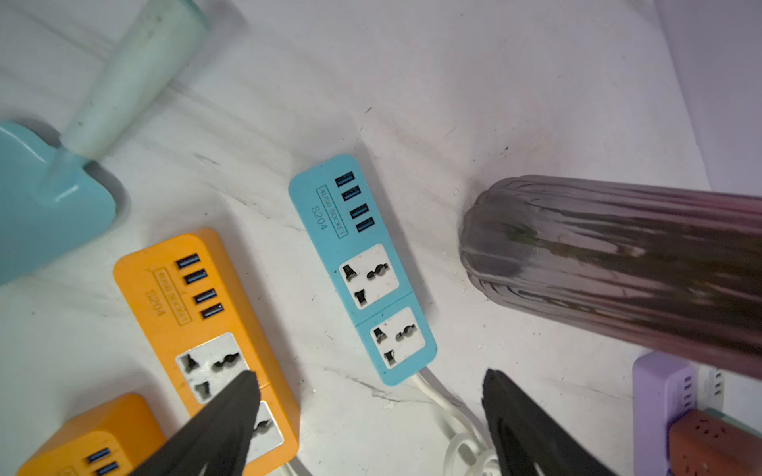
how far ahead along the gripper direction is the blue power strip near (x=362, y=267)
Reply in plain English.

Close to 3.6 inches.

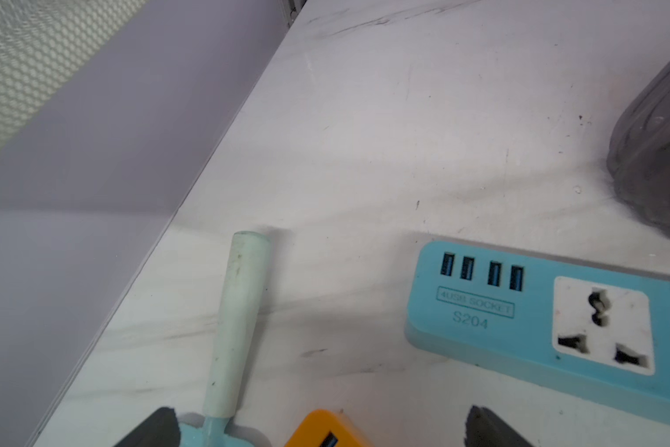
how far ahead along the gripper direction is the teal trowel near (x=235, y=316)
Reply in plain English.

Close to 3.1 inches.

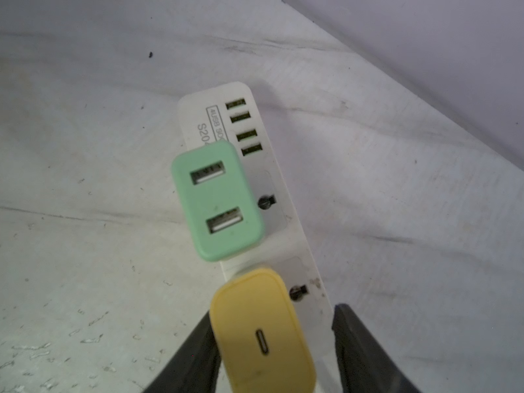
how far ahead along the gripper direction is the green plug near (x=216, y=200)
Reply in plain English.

Close to 0.4 inches.

